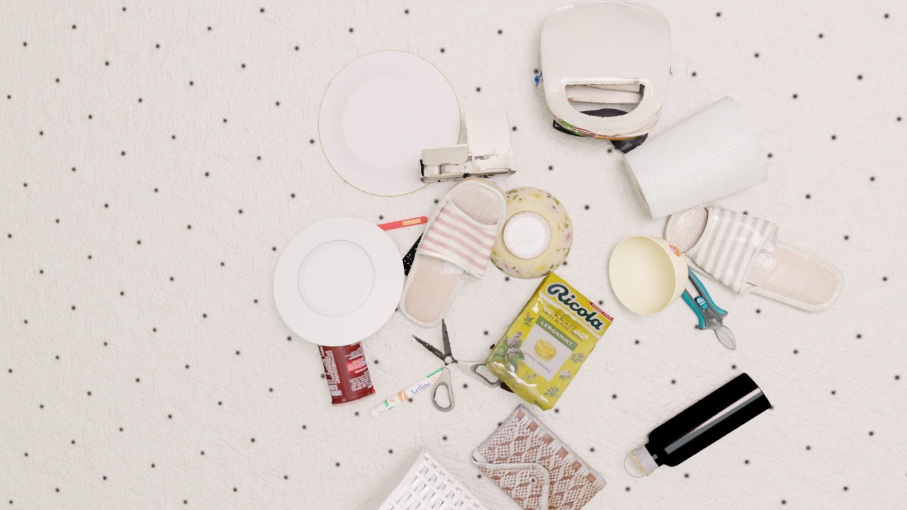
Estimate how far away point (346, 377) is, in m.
0.995
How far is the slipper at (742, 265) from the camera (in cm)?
96.4
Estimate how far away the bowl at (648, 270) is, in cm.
96.2
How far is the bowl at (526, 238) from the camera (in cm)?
98.9
